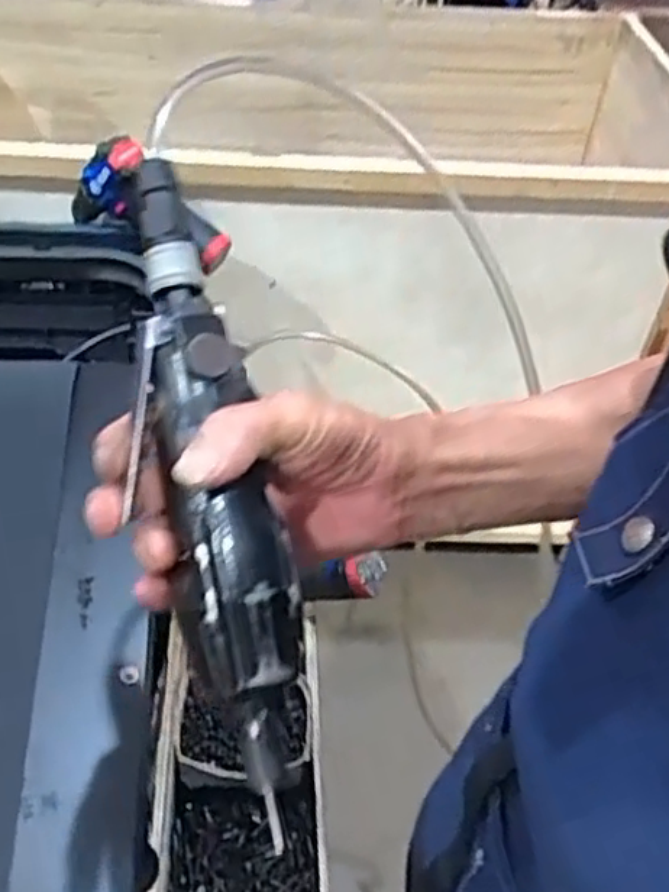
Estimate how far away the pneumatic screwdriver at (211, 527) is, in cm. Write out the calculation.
Edge pixels: (136, 168), (290, 782)
True size parallel to the image plane ≈ 27.6 cm
Size in pixels = √((290 − 136)² + (782 − 168)²) = 633 px
Focal length ≈ 910 px
Distance = focal length × true size / size in pixels = 910 × 27.6 / 633 = 39.7 cm
